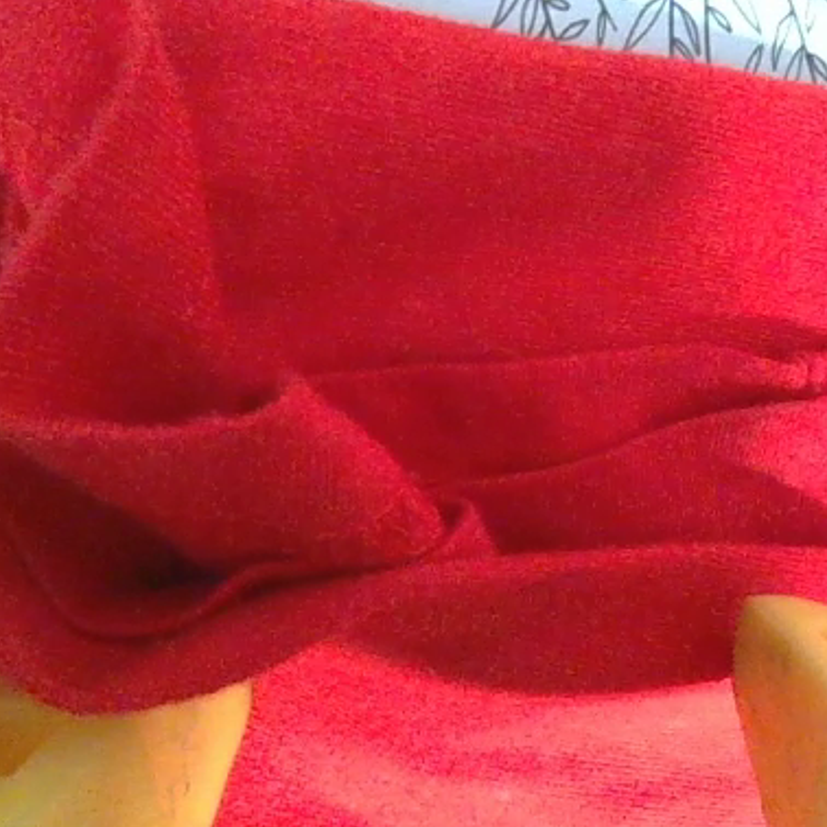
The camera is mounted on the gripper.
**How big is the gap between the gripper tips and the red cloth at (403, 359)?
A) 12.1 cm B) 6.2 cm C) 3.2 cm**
C

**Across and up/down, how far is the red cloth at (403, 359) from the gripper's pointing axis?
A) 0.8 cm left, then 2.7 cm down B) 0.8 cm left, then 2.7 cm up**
B

